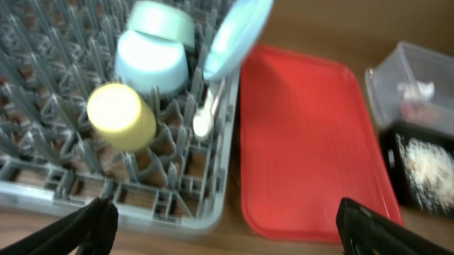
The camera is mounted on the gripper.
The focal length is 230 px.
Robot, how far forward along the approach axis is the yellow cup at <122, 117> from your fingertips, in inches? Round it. Approx. 6 in
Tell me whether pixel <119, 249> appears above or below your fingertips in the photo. Below
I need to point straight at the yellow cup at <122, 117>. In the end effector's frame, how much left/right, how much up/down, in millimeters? 114 mm to the left; 28 mm down
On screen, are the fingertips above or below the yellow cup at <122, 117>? Below
